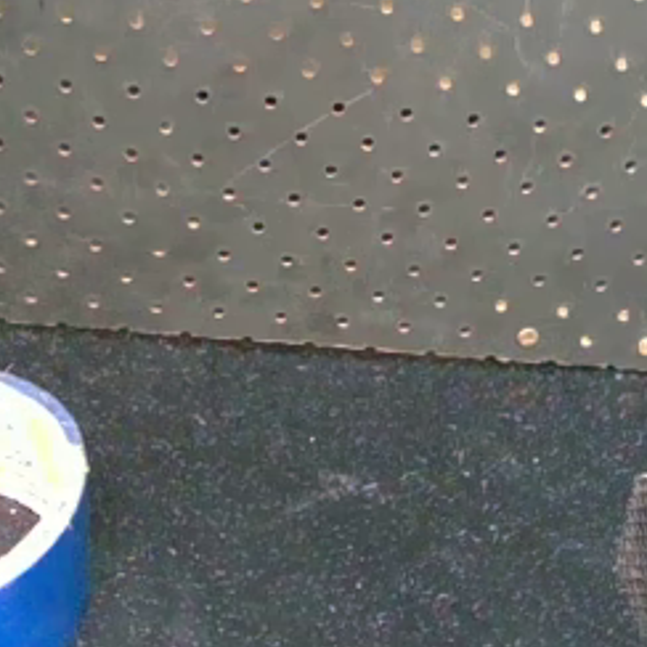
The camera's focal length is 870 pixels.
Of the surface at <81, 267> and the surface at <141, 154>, the surface at <141, 154> is higher.
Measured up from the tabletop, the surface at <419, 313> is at 0.8 inches.
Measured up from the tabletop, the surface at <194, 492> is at 0.0 inches.
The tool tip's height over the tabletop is 6.1 inches.
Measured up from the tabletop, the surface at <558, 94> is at 4.6 inches.
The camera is 9.1 inches above the tabletop.
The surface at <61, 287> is 0.7 inches above the tabletop.
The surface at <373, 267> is 1.5 inches above the tabletop.
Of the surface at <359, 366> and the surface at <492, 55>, the surface at <359, 366> is lower.
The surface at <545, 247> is 2.2 inches above the tabletop.
